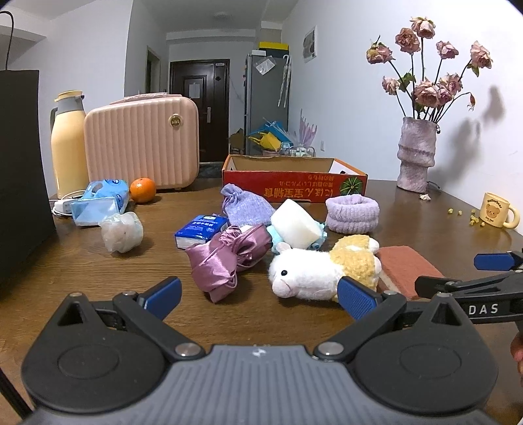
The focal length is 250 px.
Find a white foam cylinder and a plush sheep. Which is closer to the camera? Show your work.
White foam cylinder: pixel (293, 223), depth ≈ 26.9 cm
Plush sheep: pixel (300, 273), depth ≈ 23.5 cm
Comparison: 23.5 < 26.9
Answer: plush sheep
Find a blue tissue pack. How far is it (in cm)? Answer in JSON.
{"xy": [198, 230], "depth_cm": 34.1}
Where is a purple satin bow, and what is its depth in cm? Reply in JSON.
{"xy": [215, 269], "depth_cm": 23.4}
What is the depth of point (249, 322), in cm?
22.3
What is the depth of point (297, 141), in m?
2.685
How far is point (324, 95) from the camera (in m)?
1.866
